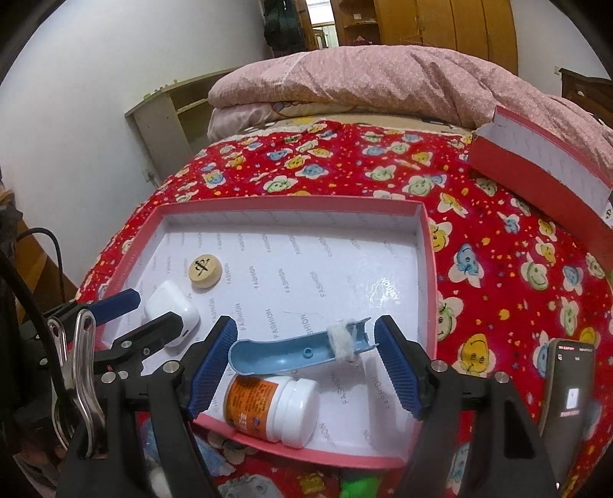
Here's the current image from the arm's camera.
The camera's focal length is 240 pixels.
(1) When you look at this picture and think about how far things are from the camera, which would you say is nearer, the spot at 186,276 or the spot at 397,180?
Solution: the spot at 186,276
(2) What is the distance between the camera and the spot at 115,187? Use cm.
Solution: 100.6 cm
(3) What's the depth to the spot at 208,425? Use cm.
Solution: 10.0 cm
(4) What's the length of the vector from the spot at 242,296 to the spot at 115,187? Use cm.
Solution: 142.5 cm
